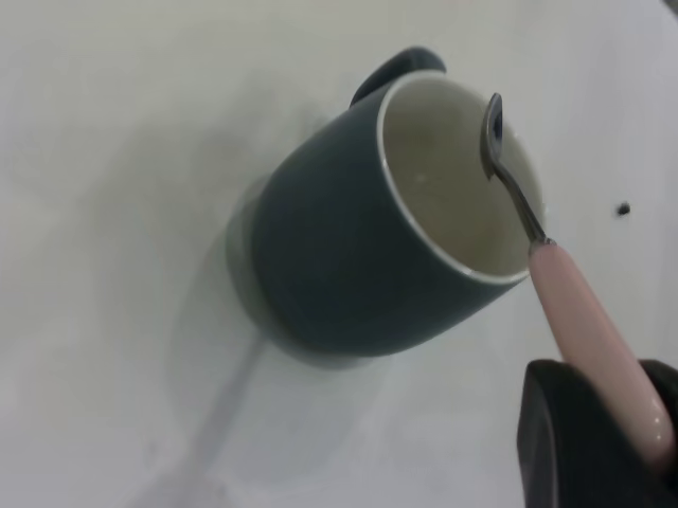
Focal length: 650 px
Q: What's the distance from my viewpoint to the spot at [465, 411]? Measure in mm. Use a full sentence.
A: From the viewpoint of this photo, the spot at [465, 411] is 314 millimeters away.
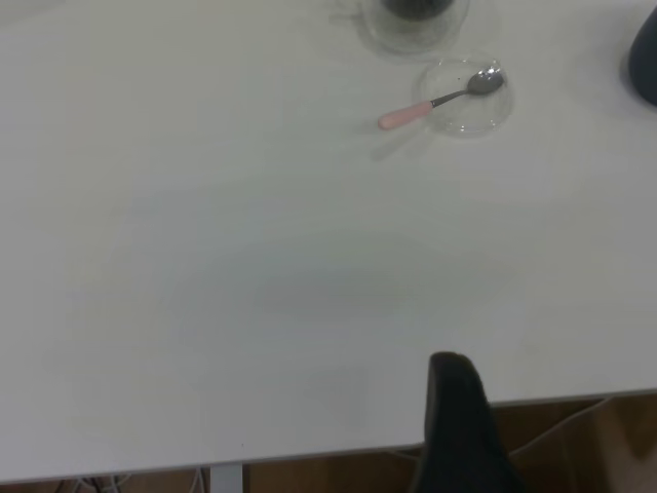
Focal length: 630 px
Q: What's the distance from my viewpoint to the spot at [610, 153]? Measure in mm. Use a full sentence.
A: From the viewpoint of this photo, the spot at [610, 153] is 549 millimeters away.
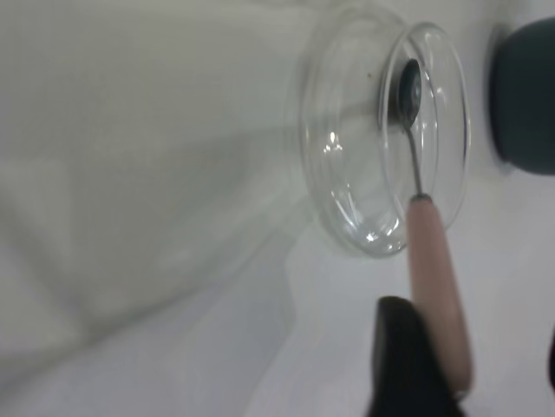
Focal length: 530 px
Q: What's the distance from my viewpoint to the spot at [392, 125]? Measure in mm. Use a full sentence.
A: From the viewpoint of this photo, the spot at [392, 125] is 225 millimeters away.
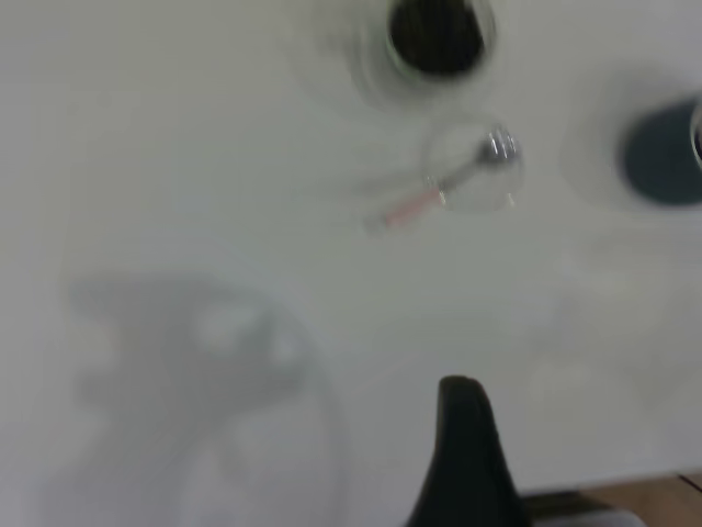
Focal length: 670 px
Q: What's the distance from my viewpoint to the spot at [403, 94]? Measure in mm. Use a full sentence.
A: From the viewpoint of this photo, the spot at [403, 94] is 564 millimeters away.
